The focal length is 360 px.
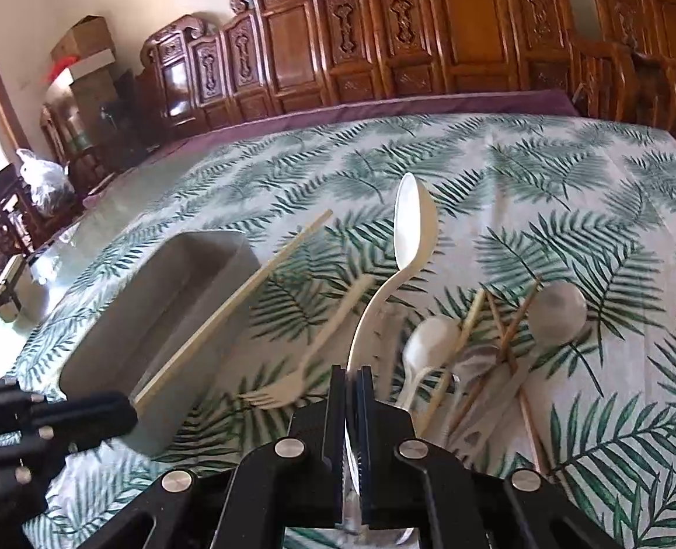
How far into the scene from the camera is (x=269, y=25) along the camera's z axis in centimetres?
120.1

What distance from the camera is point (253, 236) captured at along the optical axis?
41.4 cm

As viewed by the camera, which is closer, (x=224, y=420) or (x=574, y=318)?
(x=574, y=318)

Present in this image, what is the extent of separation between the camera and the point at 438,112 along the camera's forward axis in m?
0.94

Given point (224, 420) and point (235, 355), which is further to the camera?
point (235, 355)

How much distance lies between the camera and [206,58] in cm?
138.5

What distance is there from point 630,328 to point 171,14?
6.736 ft

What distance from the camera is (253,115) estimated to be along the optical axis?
1.44 m

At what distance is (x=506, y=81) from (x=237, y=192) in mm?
979

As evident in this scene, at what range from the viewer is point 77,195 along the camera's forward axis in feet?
4.76

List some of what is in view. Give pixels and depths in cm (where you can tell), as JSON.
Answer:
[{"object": "round metal spoon", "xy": [556, 307], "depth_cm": 21.3}, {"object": "large white spoon", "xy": [413, 228]}, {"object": "grey tray", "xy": [118, 362], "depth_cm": 29.4}, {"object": "pale plastic fork", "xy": [293, 380], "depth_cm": 24.4}, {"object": "leaf-print tablecloth", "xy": [614, 186], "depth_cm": 31.7}]

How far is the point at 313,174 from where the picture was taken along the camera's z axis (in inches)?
19.82

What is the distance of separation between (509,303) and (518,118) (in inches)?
16.93

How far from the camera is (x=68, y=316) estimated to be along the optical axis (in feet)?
1.35

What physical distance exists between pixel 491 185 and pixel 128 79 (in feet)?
7.10

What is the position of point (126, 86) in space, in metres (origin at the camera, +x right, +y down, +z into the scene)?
(-1.248, -1.121, 1.641)

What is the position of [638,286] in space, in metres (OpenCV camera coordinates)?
(0.242, 0.006, 0.215)

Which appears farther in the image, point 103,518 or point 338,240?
point 338,240
